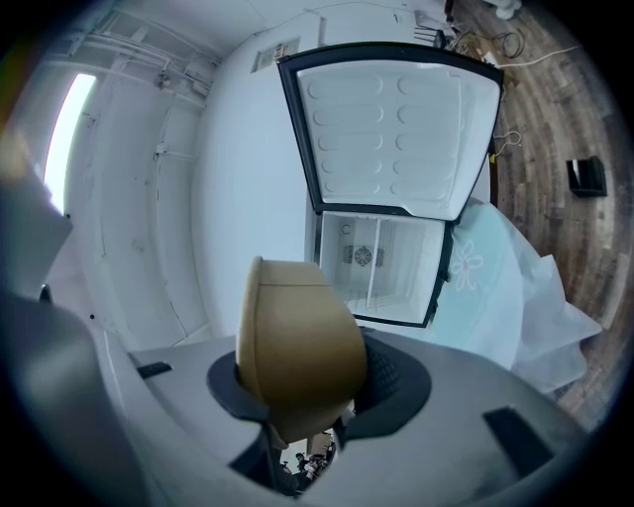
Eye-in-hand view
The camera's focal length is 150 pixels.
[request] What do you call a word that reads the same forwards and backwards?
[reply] It's called a palindrome.
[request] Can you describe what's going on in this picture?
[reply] A wide, round view shows a gripper with a smooth tan object between its dark fingers. Beyond it is an open fridge or cooler with a white interior, beside a pale blue cloth with a flower design. White walls, a bright light and a wood-look floor surround them.
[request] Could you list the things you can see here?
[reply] I can see an open fridge or cooler, a tan object in a gripper, a pale blue flowered cloth, a small black object on the floor, some cables, a bright light and white walls.
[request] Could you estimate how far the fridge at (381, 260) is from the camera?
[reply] 26.4 inches.
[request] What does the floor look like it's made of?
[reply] It looks like wood planks or a wood-look laminate.
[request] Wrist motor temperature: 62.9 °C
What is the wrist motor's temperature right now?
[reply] 62.9 °C
